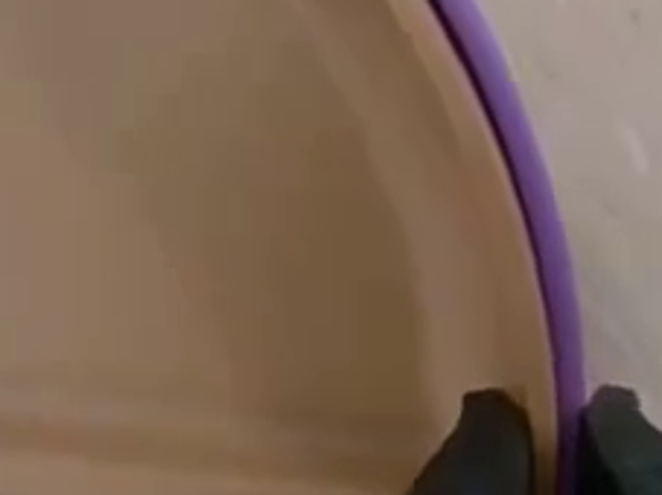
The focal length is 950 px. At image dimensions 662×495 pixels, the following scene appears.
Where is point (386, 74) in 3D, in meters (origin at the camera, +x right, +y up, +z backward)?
(0.007, 0.020, -0.113)

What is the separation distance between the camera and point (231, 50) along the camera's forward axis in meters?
0.120

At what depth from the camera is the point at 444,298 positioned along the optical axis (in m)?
0.116

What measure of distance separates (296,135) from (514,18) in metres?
0.052

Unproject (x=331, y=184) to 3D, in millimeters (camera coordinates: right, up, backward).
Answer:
(0, 8, -120)

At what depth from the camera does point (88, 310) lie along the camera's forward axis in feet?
0.445

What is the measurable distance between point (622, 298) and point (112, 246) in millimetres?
83

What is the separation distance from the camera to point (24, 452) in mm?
141

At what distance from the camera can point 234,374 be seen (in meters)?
0.131

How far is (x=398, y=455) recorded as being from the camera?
4.89 inches

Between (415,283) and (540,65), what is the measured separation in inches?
2.15

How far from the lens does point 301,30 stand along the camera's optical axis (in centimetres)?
11.6

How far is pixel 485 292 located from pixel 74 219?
5.7 cm

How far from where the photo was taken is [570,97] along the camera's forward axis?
0.153m

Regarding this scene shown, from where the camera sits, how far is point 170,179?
12.7cm

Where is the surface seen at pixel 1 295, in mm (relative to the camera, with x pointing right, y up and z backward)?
(-45, -7, -139)

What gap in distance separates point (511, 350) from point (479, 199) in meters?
0.018
